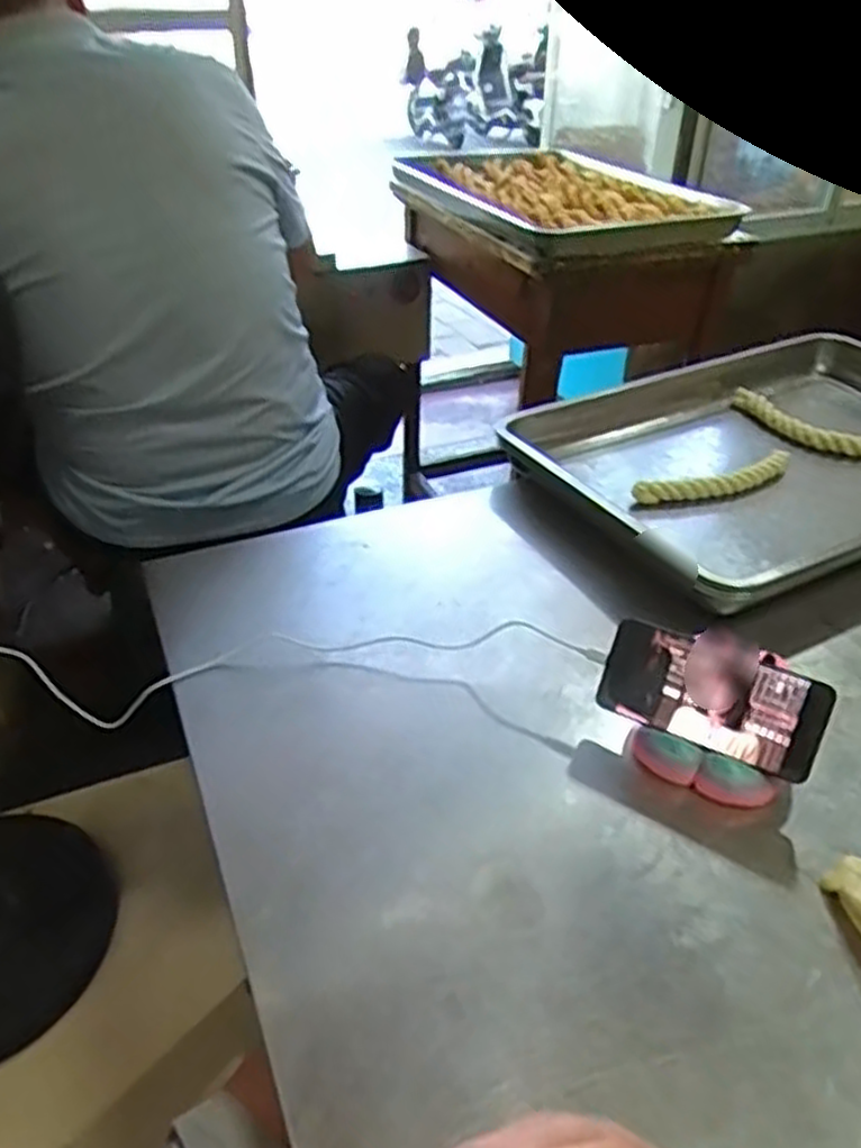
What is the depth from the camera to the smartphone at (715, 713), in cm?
64.1
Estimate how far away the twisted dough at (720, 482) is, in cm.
99.1
